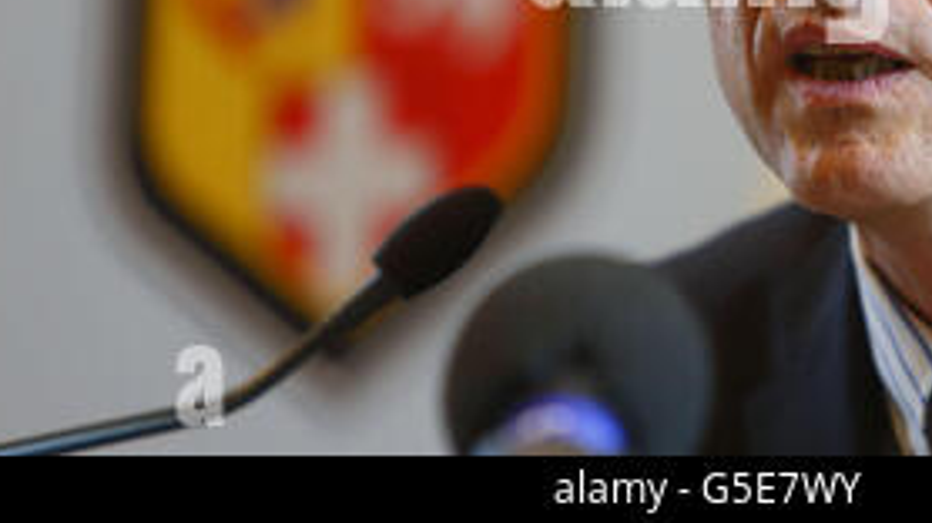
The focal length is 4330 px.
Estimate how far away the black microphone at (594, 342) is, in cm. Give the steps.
Opposite edges: (445, 367), (713, 367)
True size parallel to the image plane ≈ 8.9 cm
Size in the image = 713 − 445 = 268 px
Distance = focal length × true size ÷ size in the image = 4330 × 8.9 ÷ 268 = 143.8 cm
